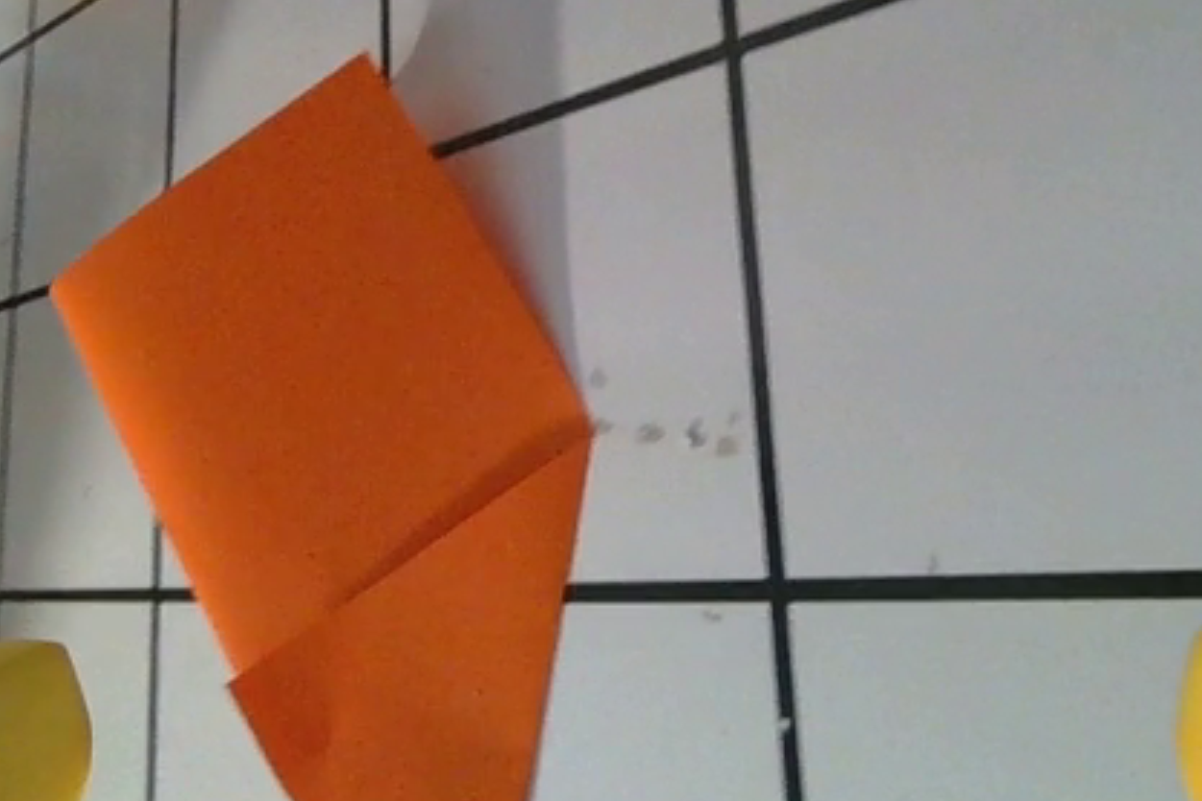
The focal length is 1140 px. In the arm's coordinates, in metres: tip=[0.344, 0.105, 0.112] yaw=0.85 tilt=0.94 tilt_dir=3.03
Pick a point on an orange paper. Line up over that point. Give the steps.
Orange paper: at (341, 399)
Spot straight below the gripper: (1040, 635)
Offset right in the image ≈ -0.135 m
Offset up in the image ≈ 0.048 m
Image right, in the arm's axes = (cos(yaw), sin(yaw)) = (cos(0.85), sin(0.85)) = (0.660, 0.751)
Image up, in the arm's axes = (-sin(yaw), cos(yaw)) = (-0.751, 0.660)
Move = offset right * image right + offset up * image up = -0.135 * (0.660, 0.751) + 0.048 * (-0.751, 0.660) = (-0.125, -0.070) m
Target = tip + move = (0.344, 0.105) + (-0.125, -0.070) = (0.219, 0.035) m
Distance to move = sqrt((-0.125)^2 + (-0.070)^2) = 0.143 m
Already lined up (within 0.02 m)? 0.143 >= 0.02, so no
